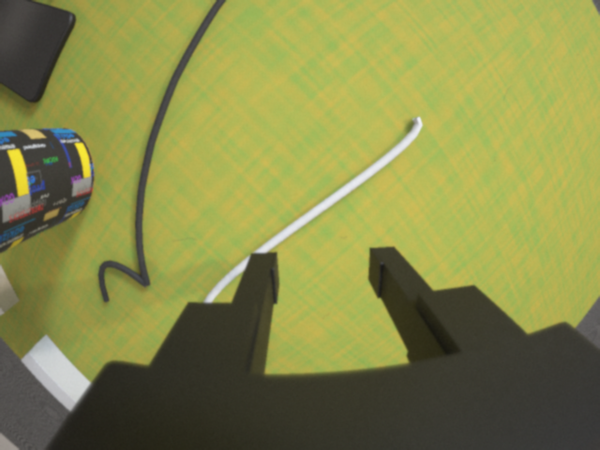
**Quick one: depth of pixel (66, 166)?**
125 mm.

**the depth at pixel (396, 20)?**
143 mm.

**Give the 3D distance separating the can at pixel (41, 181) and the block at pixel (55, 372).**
215 mm.

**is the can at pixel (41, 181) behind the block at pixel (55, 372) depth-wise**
No.

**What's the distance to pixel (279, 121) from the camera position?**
159 mm.

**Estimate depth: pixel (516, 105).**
161 mm.

